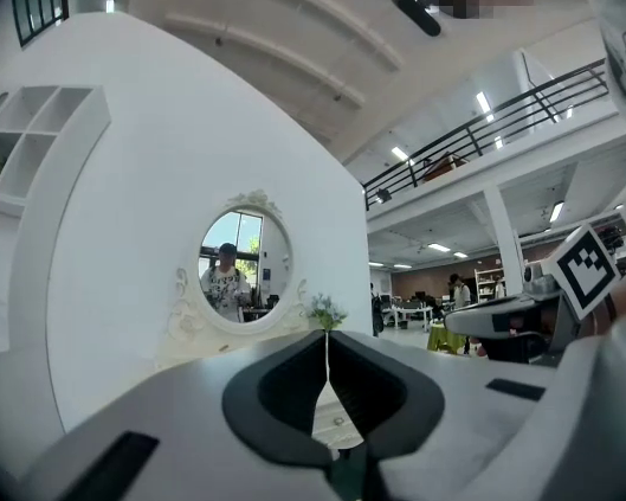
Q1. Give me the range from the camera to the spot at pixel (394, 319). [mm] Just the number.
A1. 5159

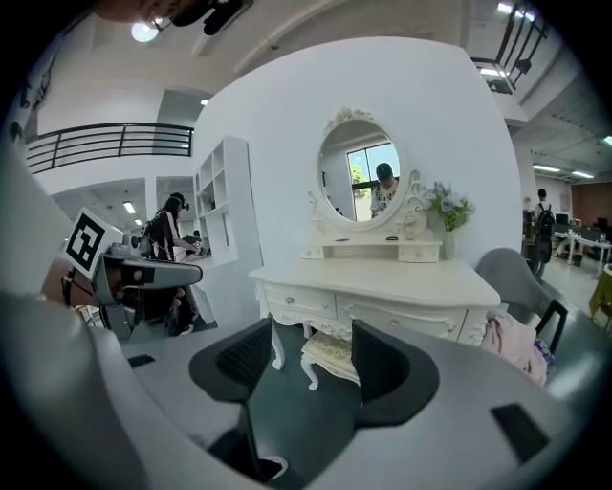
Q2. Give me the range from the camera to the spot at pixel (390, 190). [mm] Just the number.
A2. 621

